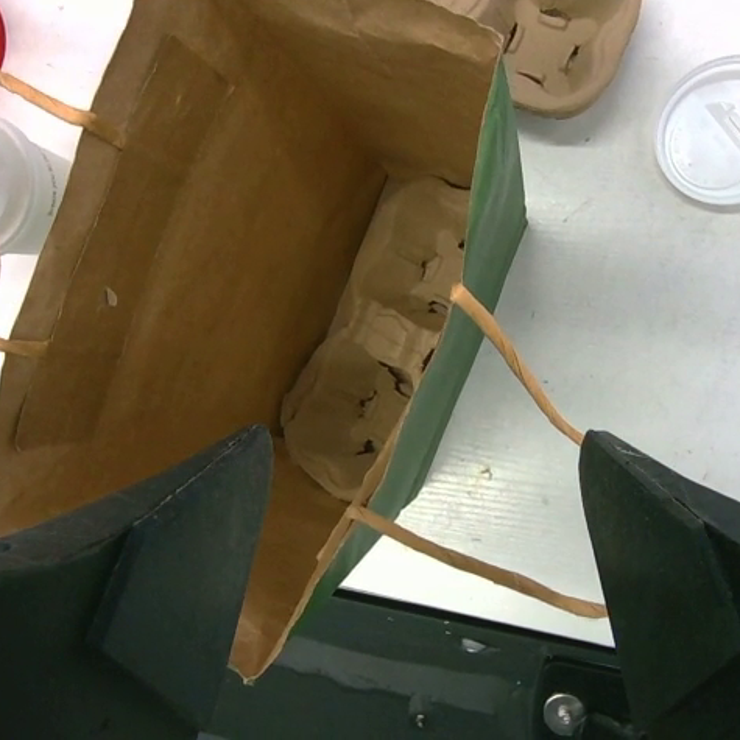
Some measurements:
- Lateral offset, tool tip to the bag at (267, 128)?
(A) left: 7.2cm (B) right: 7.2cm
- A
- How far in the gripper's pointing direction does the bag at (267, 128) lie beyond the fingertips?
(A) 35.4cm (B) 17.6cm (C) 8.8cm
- B
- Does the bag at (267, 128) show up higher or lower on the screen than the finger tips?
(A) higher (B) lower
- A
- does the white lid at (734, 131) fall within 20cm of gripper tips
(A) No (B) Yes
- A
